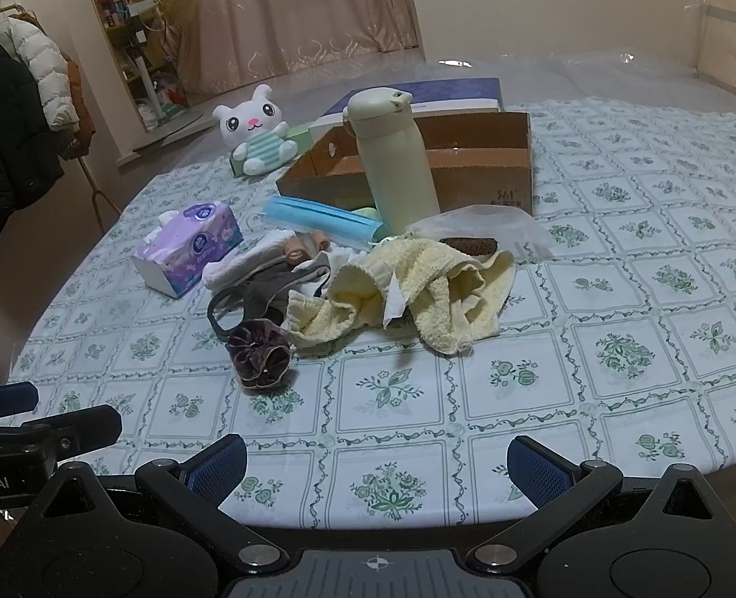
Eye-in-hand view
Query: quick q: the spot at pixel <648, 150> under 30 cm from the cam? Return a boolean.
Result: false
Query: quick q: the spot at pixel <478, 461> under 58 cm from the cam? Return a boolean.
Result: true
Query: quick q: the spot at pixel <177, 386> under 20 cm from the cam? Return a boolean.
Result: false
Query: quick q: the spot at pixel <378, 345> under 90 cm from the cam? Return a boolean.
Result: true
Query: quick q: the spot at pixel <69, 478> under 4 cm from the cam? Return a boolean.
Result: false
Query: quick q: the spot at pixel <435, 299> under 15 cm from the cam? Return a boolean.
Result: false
Query: The spot at pixel <120, 174> — depth?
Result: around 166.9 cm
